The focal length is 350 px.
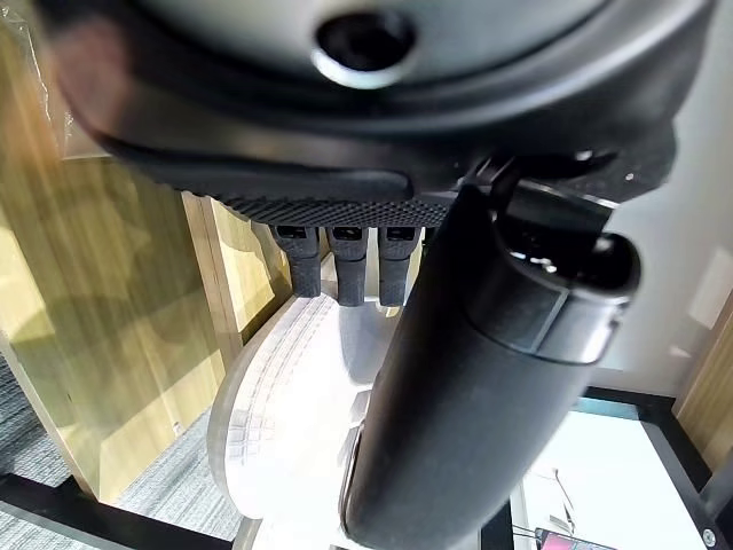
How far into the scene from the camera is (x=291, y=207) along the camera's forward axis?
83mm

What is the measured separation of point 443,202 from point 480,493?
0.207 ft

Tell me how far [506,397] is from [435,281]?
25mm

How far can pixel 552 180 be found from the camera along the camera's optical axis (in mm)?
60

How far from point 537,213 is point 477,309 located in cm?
2.0

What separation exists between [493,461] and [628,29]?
2.88 inches

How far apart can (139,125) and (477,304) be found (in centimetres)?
5.8

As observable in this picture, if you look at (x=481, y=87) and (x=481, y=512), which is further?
(x=481, y=512)

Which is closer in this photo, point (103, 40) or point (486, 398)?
point (103, 40)

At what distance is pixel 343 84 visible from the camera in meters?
0.05

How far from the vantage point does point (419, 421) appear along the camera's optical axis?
0.236ft

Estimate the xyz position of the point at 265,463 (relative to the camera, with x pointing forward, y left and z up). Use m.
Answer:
(0.157, 0.053, -0.078)

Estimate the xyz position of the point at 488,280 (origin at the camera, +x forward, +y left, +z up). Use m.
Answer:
(0.056, -0.017, 0.002)

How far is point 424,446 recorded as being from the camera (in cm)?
7.4

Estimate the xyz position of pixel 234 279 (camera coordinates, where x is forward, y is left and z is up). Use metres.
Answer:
(0.176, 0.075, 0.006)

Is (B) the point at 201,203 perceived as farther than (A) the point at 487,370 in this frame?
Yes

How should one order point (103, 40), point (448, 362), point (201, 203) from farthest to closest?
point (201, 203), point (448, 362), point (103, 40)

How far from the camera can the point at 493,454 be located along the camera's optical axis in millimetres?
71

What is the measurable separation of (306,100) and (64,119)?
28.7 cm

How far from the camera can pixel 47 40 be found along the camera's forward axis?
1.63 inches

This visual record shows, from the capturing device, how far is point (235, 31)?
4.3 centimetres

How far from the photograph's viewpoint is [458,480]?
7.5cm

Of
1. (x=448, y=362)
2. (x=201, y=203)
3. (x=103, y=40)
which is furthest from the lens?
(x=201, y=203)
